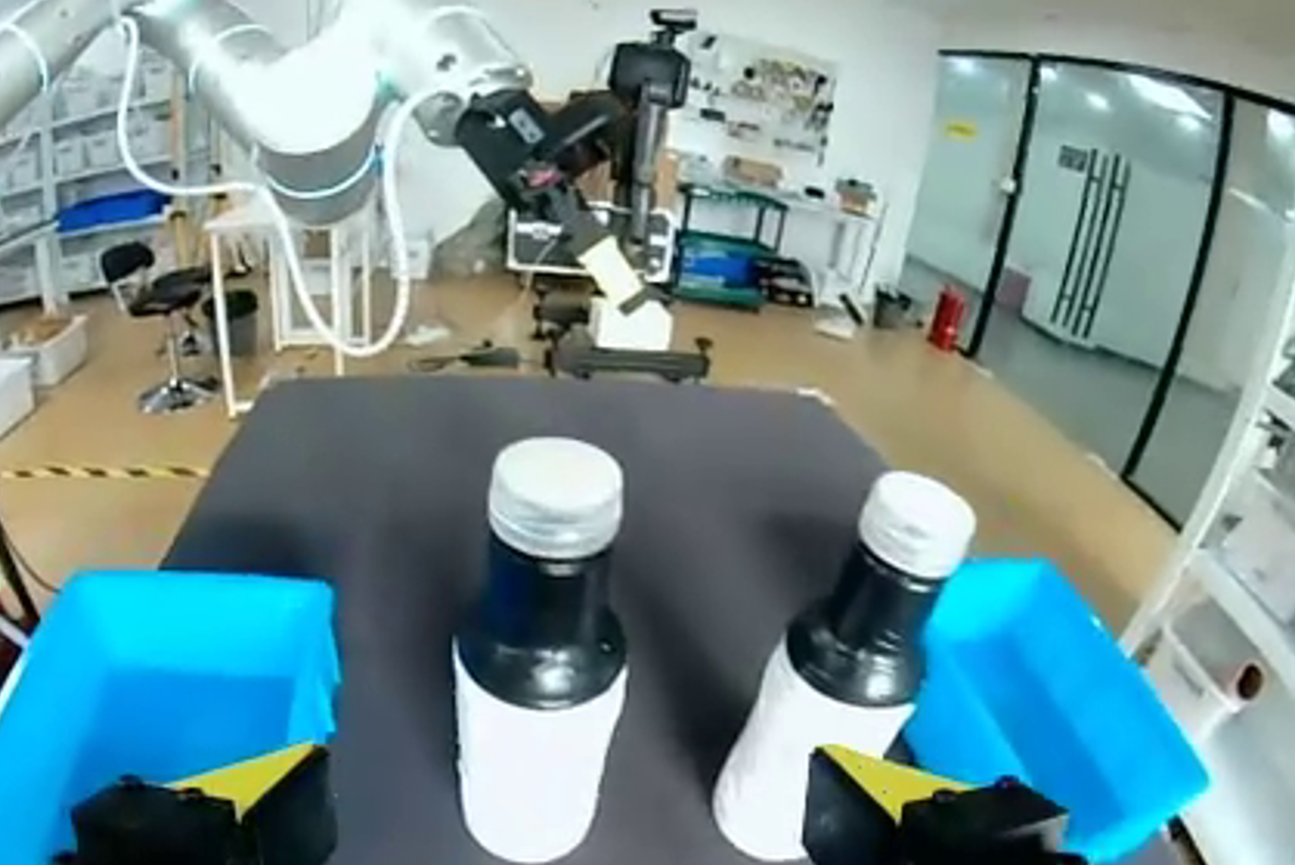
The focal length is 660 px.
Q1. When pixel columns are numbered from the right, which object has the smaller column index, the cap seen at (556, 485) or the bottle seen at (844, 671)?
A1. The bottle.

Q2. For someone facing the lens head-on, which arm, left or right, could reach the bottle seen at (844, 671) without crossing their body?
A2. Left.

